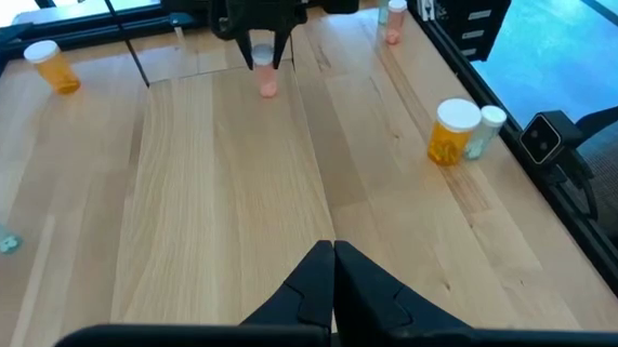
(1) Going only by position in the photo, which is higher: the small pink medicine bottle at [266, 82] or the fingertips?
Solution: In the photo, the small pink medicine bottle at [266, 82] appears higher than the fingertips.
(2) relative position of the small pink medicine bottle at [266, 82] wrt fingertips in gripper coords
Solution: 5.2 cm left, 4.3 cm up and 34.1 cm forward to get there.
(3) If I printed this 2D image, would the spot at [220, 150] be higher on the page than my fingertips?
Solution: Yes.
